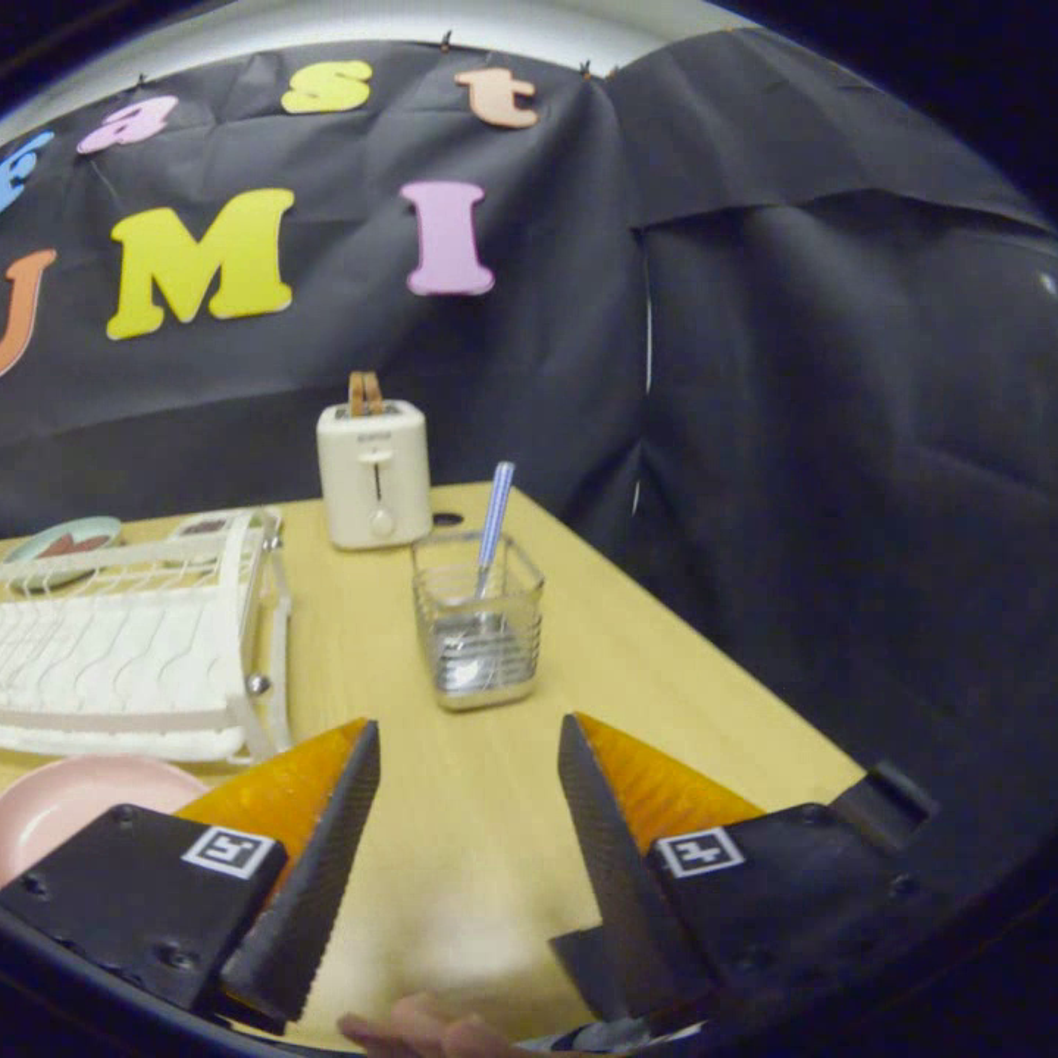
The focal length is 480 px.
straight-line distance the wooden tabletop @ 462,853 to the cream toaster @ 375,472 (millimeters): 416
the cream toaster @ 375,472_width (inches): 5
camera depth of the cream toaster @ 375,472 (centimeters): 49
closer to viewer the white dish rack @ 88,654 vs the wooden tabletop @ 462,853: wooden tabletop
